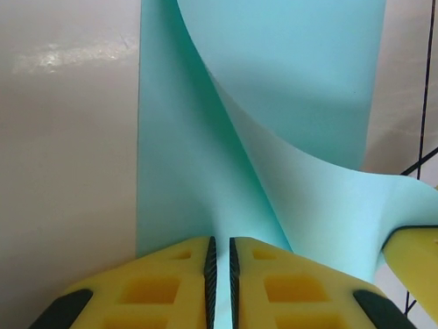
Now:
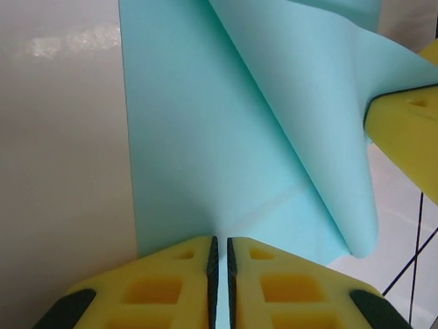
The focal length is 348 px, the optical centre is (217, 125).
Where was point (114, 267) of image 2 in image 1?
on the gripper
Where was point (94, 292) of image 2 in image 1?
on the gripper
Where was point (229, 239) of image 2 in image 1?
on the gripper
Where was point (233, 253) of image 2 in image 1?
on the gripper
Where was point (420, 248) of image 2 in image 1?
[410, 305]
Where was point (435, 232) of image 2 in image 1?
hidden
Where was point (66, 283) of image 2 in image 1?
on the gripper
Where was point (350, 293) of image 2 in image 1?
on the gripper
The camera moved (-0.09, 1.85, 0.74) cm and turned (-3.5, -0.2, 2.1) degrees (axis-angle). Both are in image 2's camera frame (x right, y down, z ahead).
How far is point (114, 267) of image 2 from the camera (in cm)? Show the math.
Same point in image 1: it moves with the camera, so can't triangulate
Depth: about 7.6 cm
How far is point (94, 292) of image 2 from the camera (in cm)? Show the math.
Same point in image 1: it moves with the camera, so can't triangulate
Depth: about 6.3 cm
